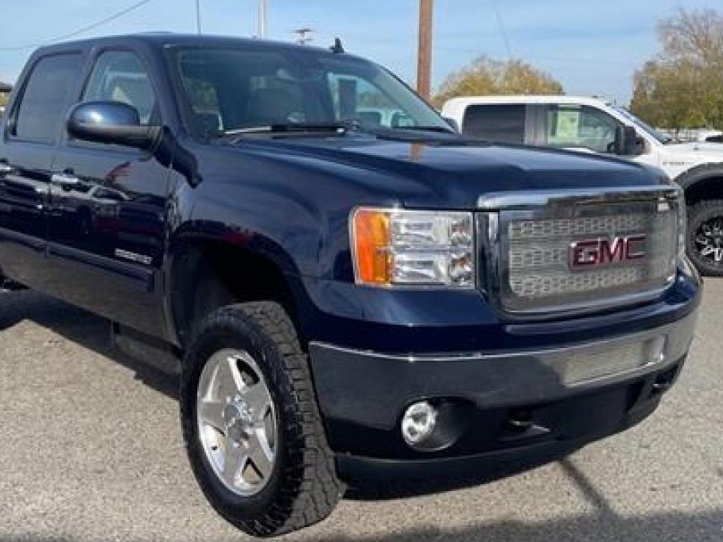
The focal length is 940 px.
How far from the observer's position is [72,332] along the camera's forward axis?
6586 mm

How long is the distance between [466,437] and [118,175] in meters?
2.08

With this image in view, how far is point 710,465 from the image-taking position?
433cm

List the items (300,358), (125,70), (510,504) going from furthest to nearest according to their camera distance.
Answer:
(125,70)
(510,504)
(300,358)

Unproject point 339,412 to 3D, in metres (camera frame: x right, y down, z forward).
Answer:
(-0.07, 0.47, 3.11)

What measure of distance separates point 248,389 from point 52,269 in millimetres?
1857

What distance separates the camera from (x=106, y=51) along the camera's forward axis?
473 centimetres

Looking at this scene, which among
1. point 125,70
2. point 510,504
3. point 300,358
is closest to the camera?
point 300,358

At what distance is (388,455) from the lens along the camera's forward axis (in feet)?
10.2

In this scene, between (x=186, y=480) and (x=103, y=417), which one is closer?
(x=186, y=480)

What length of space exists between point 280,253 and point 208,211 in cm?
50

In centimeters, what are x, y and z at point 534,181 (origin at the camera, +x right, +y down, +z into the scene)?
(60, -31, 326)

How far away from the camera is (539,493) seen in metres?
3.99

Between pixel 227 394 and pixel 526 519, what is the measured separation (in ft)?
4.18

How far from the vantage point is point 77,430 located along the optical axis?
4.62 metres

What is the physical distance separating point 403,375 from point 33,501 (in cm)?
180

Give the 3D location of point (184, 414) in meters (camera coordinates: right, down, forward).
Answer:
(-0.72, 0.58, 3.79)

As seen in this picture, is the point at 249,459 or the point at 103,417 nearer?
the point at 249,459

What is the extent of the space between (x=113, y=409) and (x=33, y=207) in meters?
1.17

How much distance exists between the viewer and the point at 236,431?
3.59 metres

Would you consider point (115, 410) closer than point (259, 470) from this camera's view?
No

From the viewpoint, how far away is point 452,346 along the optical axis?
2.96 meters

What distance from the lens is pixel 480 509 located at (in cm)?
381
